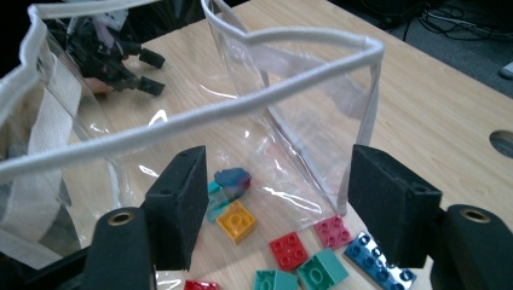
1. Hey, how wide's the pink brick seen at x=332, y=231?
32 millimeters.
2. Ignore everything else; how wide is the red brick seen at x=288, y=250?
32 millimeters.
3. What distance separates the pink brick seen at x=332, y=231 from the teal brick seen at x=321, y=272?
49 millimeters.
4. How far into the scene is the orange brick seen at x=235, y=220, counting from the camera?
286 millimeters.
